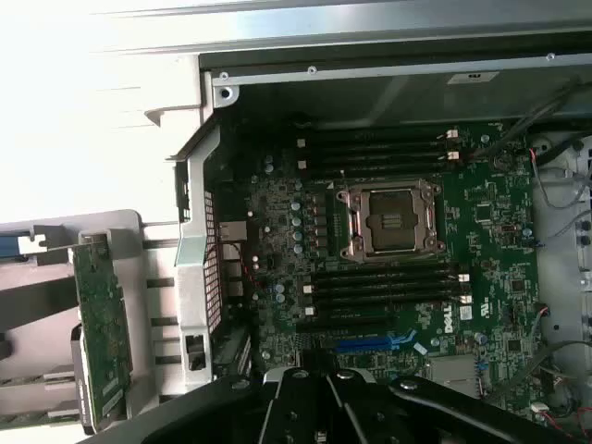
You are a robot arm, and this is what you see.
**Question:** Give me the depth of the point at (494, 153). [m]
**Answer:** 0.348 m from the camera.

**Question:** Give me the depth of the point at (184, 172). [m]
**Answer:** 0.220 m from the camera.

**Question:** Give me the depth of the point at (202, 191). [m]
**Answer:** 0.219 m from the camera.

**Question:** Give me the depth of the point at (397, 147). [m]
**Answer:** 0.352 m from the camera.

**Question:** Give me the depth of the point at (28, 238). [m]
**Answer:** 0.246 m from the camera.

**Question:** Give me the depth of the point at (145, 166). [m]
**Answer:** 0.370 m from the camera.

